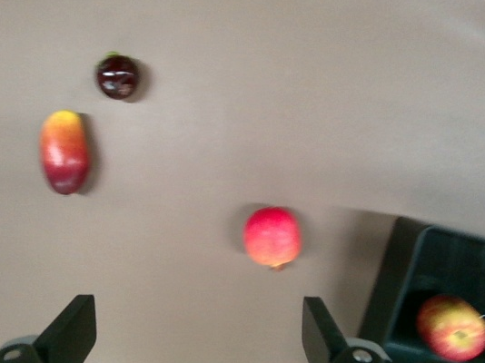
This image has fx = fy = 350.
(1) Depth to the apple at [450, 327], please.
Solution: Close to 43.1 cm.
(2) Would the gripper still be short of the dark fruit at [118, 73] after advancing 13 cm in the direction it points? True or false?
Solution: True.
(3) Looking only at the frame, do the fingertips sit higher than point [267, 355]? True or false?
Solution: True.
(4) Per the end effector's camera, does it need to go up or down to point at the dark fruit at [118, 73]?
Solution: Needs to go up.
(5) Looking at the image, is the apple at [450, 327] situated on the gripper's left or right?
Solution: Right, no doubt.
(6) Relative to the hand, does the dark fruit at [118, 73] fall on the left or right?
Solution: Looks like left.
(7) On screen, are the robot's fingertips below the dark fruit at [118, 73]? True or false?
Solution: True.
